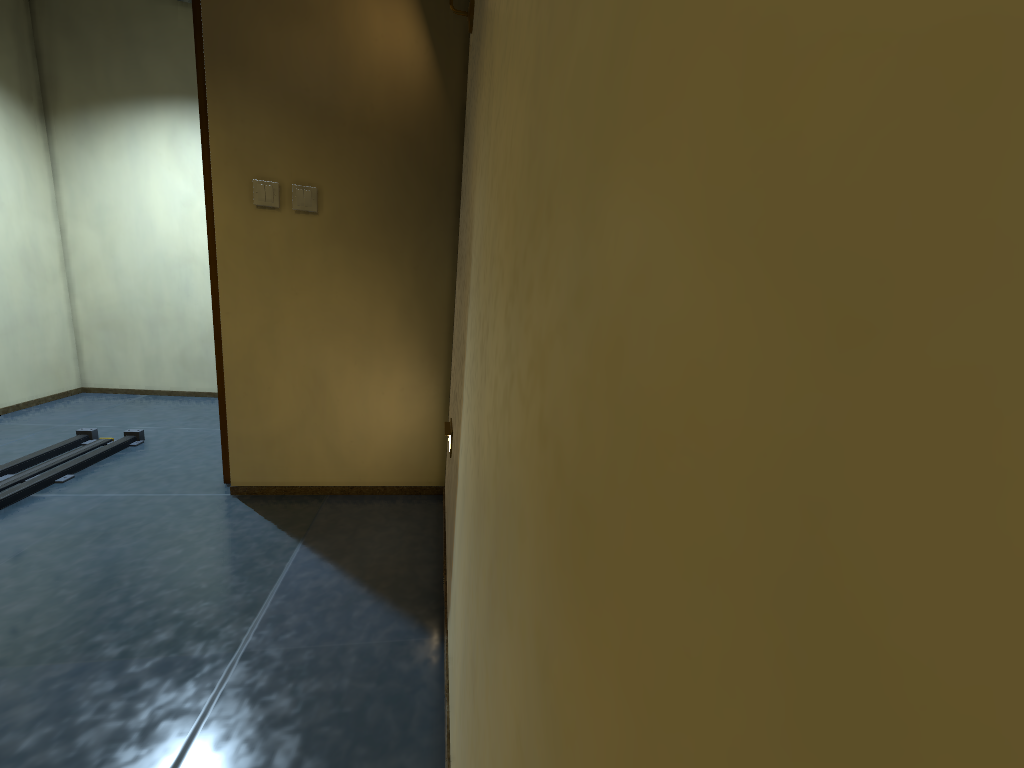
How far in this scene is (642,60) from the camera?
12.7 cm

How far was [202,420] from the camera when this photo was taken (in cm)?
249.0

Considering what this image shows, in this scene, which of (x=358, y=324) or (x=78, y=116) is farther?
(x=78, y=116)

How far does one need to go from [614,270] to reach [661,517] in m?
0.083

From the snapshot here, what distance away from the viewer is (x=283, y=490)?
1.704 meters

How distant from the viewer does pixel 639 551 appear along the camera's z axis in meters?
0.115

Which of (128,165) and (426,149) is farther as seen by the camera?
(128,165)

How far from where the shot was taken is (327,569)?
128.9 cm

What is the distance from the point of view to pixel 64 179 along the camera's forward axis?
2.549 m

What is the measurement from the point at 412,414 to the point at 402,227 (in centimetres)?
76.1

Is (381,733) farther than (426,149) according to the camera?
No

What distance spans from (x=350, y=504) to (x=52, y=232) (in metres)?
2.816

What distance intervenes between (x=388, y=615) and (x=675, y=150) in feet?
4.282

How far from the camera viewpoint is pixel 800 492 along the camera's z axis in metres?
0.066

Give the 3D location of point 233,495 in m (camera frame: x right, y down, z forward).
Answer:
(-1.160, 0.464, 1.674)

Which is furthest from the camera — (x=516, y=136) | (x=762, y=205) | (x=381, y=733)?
(x=381, y=733)

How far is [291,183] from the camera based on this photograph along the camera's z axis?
147.3 centimetres

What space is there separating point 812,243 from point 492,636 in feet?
1.269

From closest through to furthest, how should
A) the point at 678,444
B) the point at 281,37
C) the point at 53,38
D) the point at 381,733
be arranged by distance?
1. the point at 678,444
2. the point at 381,733
3. the point at 281,37
4. the point at 53,38

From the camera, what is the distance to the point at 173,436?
2.213 meters

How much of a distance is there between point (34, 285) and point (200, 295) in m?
0.818

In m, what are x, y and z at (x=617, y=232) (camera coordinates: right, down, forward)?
(0.037, -0.053, 0.140)

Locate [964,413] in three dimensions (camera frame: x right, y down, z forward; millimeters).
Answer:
(52, 3, 46)
